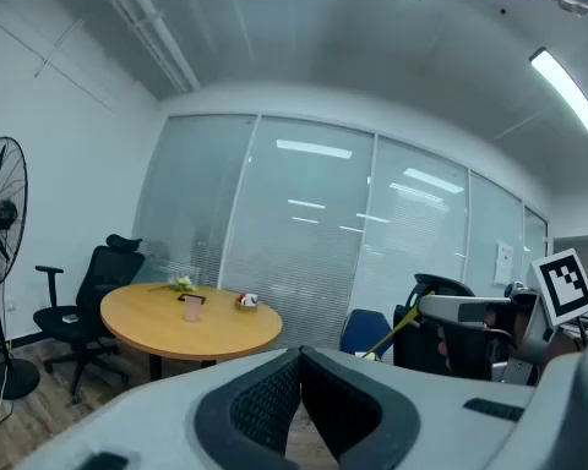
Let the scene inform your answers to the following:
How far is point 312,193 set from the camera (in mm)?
1499

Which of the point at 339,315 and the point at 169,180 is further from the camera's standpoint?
the point at 169,180

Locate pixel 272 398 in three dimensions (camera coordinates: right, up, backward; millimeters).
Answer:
(-10, -75, -66)

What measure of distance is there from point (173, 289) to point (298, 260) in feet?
3.06

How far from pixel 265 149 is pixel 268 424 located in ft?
5.72

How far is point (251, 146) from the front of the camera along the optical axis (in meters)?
1.57

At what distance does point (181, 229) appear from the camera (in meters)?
1.51

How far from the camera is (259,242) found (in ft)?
4.81

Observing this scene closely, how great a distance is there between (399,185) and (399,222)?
331mm

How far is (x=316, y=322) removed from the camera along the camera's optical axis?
136.4cm

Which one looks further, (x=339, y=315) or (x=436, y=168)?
(x=436, y=168)

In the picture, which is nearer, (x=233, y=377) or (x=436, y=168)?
(x=233, y=377)

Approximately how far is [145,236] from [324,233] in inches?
66.09

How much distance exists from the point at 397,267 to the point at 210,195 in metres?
1.71

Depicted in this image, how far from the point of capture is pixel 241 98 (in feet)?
5.36

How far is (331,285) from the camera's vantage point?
1.40m

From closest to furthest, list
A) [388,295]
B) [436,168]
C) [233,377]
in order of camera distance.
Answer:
[233,377]
[388,295]
[436,168]

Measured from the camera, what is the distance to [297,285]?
1.41m

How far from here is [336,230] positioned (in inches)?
57.14

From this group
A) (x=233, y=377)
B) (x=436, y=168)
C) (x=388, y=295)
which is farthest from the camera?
(x=436, y=168)

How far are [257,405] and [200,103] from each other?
237.1 centimetres

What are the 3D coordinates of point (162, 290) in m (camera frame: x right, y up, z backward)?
(-0.841, -0.338, -0.995)

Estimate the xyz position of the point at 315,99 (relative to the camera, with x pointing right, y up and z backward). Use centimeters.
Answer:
(20.7, 132.4, -161.6)
